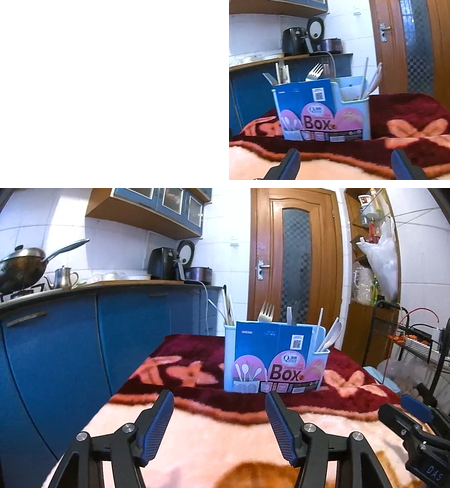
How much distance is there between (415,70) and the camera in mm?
1358

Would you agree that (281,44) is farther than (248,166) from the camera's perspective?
Yes

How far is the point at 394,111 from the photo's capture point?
15.62 inches

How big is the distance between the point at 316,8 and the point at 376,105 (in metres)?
1.431

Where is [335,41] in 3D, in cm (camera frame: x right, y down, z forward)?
(-4.0, -48.1, 152.8)

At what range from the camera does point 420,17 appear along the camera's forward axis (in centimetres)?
121.6

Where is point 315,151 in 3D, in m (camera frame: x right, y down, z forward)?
(-0.041, 0.103, 0.257)

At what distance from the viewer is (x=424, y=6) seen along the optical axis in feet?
3.830

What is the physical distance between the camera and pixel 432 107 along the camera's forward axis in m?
0.376

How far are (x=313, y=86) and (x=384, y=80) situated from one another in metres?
1.342

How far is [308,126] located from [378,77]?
0.156 meters

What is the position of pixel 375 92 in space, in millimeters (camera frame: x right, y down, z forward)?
(363, 25, 1603)

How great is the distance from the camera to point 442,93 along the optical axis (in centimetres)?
125.6

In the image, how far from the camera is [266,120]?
44.4 cm

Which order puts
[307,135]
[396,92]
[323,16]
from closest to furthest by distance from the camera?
[307,135], [396,92], [323,16]

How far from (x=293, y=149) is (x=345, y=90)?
23.0 cm

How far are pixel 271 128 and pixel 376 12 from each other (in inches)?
56.59

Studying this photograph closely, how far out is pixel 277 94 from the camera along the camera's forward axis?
0.990 feet

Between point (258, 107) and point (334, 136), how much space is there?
673 millimetres

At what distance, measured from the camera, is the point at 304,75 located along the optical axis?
3.650ft

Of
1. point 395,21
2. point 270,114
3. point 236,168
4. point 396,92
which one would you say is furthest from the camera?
point 396,92

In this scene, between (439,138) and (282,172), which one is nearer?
(282,172)

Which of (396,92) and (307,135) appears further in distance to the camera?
(396,92)
